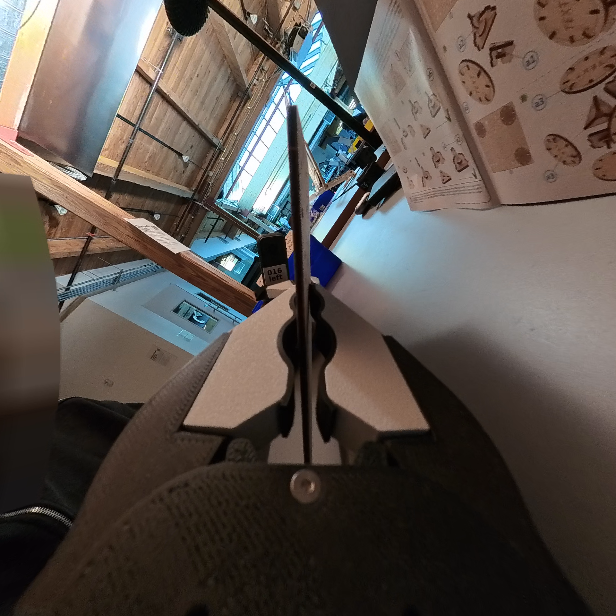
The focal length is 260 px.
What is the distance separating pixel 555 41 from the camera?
0.376 ft

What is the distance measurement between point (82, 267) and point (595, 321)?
18.274 ft

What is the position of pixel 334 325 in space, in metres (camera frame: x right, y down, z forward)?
(0.010, 0.007, 0.100)

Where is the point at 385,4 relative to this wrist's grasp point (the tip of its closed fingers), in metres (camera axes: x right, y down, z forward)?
(0.054, -0.198, 0.028)

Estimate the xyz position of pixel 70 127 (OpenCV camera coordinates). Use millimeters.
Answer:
(-1807, -1370, 1965)

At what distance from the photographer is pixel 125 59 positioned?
1900mm

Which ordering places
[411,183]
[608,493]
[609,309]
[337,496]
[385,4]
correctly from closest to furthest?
[337,496], [608,493], [609,309], [385,4], [411,183]

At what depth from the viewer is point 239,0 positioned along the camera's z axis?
13.264 ft

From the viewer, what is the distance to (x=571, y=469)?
89 millimetres

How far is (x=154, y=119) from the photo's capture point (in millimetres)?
3831

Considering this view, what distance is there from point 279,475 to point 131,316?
498.9cm

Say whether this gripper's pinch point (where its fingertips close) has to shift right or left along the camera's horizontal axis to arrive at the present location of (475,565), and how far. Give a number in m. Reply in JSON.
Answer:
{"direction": "right", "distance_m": 0.026}

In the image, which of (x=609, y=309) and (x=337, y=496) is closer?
(x=337, y=496)

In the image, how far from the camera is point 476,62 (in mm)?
150

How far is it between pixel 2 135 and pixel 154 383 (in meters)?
3.405

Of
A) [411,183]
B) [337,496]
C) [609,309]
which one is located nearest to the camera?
[337,496]

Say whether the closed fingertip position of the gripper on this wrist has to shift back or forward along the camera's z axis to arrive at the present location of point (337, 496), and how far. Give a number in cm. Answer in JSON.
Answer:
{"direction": "back", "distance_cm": 10.4}

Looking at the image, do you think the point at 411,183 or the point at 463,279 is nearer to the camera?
the point at 463,279

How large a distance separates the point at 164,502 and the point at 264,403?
28 mm

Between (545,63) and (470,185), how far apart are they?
10.1cm

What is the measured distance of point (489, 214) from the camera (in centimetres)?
20.9

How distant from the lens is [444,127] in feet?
0.671

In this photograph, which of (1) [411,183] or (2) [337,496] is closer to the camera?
(2) [337,496]

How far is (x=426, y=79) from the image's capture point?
0.191 metres

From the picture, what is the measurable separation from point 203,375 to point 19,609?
0.157 feet

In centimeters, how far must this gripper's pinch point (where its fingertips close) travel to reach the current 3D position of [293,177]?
7.6

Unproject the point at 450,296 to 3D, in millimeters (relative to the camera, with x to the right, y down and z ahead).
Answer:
(108, -8, 195)
